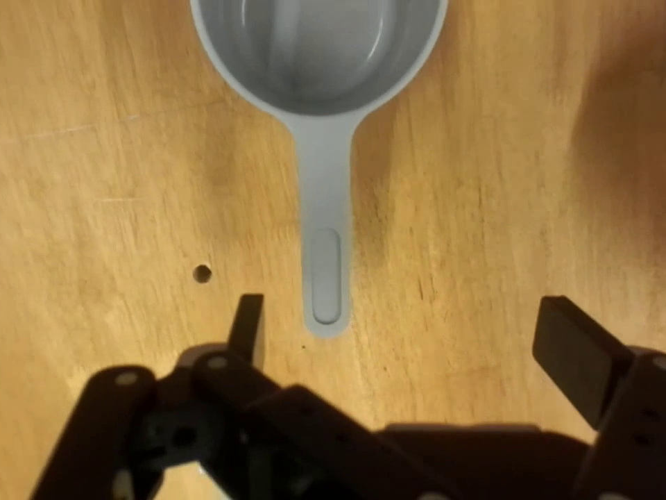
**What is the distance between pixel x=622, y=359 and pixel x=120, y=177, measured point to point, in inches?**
~8.4 in.

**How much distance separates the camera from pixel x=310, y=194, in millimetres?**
~186 mm.

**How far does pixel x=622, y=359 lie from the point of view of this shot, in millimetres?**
~127 mm.

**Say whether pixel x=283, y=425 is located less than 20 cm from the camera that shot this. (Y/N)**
Y.

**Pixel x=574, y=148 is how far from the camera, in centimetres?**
~24.9 cm.

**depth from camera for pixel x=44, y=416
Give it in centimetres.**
~26.8 cm.

